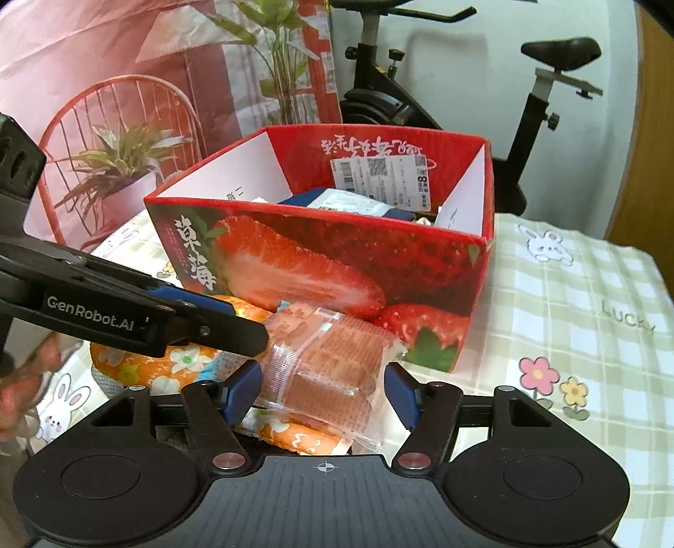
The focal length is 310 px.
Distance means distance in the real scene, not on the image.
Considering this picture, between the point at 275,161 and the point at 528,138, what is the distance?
73.8 cm

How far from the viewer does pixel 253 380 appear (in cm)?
11.9

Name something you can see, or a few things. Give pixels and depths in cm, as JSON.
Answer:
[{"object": "checked cloth", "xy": [590, 295], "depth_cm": 26.5}, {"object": "black exercise bike", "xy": [402, 100], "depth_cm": 88.7}]

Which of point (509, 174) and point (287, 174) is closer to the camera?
point (287, 174)

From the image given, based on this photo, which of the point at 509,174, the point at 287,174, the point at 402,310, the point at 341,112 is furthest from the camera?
the point at 341,112

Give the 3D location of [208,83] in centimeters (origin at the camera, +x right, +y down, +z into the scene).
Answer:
(-27.8, -51.1, 60.0)

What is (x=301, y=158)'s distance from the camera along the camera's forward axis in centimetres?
41.6

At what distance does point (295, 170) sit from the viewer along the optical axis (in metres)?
0.43

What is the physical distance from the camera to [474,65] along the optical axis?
0.83 m

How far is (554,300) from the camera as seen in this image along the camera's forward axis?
0.27 metres

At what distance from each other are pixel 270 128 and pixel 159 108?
368 mm

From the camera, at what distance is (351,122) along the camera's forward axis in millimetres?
1038

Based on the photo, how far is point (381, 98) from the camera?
2.976 feet

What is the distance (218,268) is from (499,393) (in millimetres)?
256

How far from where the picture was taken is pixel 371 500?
0.04 meters

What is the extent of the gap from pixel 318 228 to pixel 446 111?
3.859 feet

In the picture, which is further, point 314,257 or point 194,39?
point 194,39

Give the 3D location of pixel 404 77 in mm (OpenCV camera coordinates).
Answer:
(336, -895, 1039)
